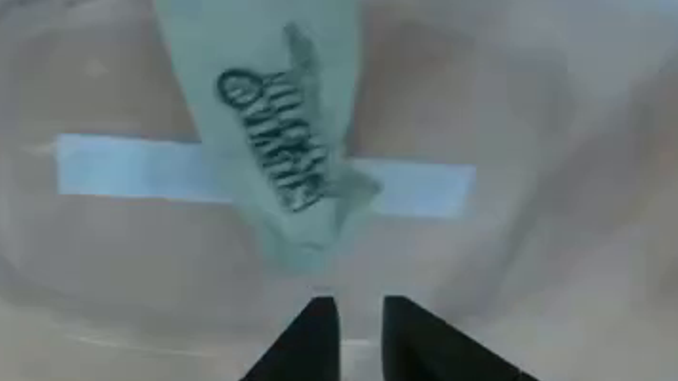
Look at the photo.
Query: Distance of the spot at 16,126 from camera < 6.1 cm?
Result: No.
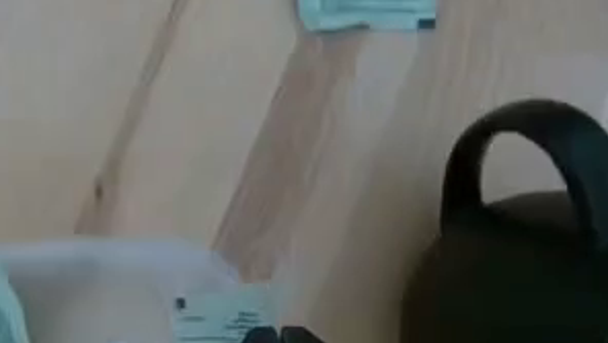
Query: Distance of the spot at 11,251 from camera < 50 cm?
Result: Yes.
